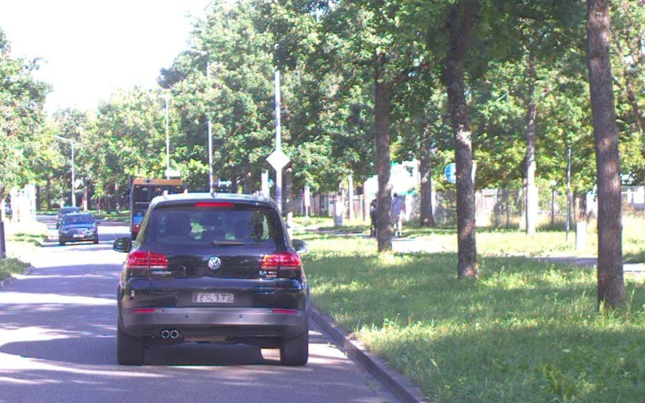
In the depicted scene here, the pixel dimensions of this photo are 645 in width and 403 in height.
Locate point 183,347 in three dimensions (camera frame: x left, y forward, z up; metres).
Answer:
(1.30, 20.44, -1.36)

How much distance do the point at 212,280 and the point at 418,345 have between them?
2.11 metres

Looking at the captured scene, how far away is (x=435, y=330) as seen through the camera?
862 inches

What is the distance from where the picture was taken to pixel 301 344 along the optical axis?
2005 cm

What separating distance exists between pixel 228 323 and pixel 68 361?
235 centimetres

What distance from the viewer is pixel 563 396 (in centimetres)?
1464

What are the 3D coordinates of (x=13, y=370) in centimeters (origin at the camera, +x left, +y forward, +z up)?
(288, 2026, -157)

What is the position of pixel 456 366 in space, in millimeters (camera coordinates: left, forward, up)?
(-1097, 17894, -1340)

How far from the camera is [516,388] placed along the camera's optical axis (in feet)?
51.0

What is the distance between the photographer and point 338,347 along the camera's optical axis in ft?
78.5

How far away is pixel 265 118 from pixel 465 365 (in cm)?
5838

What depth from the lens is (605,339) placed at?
19.8 m

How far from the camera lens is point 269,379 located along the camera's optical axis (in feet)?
64.0

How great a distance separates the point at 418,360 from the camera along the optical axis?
19.1m

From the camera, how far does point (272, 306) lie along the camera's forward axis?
19854 millimetres

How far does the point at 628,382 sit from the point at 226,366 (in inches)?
235
